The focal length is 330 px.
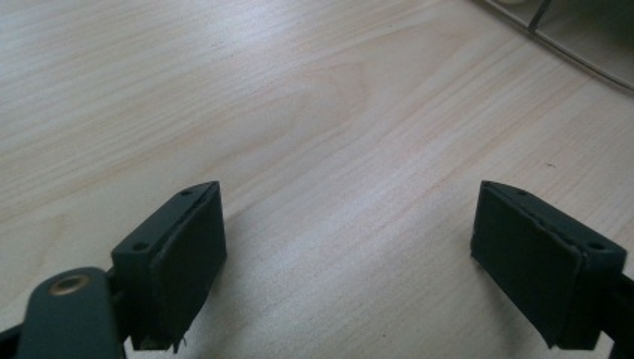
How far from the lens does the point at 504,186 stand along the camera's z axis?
84mm

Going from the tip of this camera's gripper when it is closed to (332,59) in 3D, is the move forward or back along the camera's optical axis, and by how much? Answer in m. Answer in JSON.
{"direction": "forward", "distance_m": 0.036}

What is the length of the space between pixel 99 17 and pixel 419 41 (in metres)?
0.16

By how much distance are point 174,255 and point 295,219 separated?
0.05 metres

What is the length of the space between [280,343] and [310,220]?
39 millimetres

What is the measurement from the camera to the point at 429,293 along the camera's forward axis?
10.1cm

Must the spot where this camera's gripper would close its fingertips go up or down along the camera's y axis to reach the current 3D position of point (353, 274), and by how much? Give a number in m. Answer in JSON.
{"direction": "down", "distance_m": 0.023}

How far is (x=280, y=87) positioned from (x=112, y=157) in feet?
0.24

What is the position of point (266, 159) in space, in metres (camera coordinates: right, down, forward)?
(-0.019, -0.008, 0.124)

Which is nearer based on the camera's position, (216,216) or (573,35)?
(216,216)

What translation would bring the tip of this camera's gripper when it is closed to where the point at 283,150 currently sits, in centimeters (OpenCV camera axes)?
(-2.3, -1.9, 1.2)

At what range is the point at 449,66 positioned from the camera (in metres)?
0.15

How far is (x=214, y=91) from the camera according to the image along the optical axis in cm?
14.0

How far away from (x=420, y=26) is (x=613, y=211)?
11.3 centimetres

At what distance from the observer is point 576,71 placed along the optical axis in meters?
0.15

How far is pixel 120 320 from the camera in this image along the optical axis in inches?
2.38

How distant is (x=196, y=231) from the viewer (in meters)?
0.08

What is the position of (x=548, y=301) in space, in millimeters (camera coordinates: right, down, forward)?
(46, 24, 64)

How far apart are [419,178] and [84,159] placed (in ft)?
0.42

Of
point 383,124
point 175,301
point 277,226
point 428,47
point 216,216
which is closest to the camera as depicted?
point 175,301

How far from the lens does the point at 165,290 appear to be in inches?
2.49

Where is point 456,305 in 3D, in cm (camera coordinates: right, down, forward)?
(4.3, 3.9, 9.9)

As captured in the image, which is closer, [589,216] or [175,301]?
[175,301]

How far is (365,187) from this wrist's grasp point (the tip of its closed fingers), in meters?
0.01

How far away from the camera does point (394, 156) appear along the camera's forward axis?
125 mm

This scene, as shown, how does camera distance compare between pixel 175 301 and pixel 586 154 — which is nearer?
pixel 175 301

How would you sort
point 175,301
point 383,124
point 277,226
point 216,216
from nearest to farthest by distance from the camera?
point 175,301 → point 216,216 → point 277,226 → point 383,124
